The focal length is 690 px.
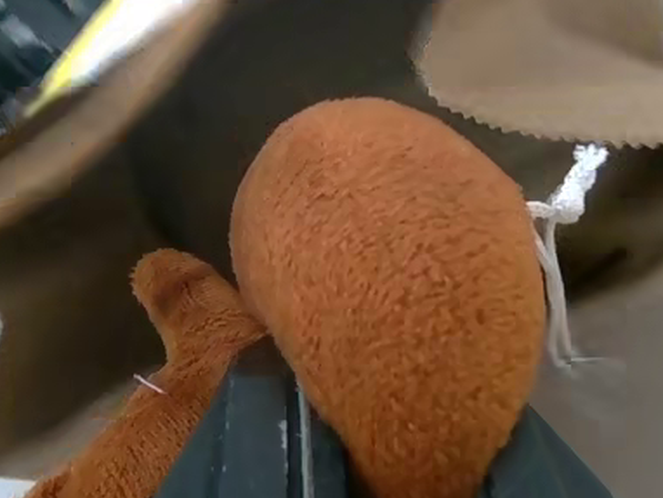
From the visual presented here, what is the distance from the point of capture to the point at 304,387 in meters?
0.069

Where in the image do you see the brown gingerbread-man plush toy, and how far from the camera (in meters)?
[389, 262], 0.064 meters

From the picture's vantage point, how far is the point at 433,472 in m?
0.060

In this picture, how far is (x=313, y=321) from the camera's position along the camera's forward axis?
67mm

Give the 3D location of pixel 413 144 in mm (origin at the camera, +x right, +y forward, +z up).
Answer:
(9, 75, 11)

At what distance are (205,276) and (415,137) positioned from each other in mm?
52

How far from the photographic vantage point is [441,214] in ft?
0.222

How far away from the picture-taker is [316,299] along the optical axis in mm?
67

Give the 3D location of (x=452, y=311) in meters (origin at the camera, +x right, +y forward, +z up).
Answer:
(0.011, 0.061, -0.006)

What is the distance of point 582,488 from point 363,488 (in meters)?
0.020

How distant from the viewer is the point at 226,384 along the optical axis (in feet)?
0.252

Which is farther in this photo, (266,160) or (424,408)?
(266,160)

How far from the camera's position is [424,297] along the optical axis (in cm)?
6.2

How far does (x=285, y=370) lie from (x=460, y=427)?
2.3cm

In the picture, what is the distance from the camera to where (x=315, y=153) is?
7.8 centimetres

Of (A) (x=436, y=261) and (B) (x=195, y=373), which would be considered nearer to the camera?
(A) (x=436, y=261)
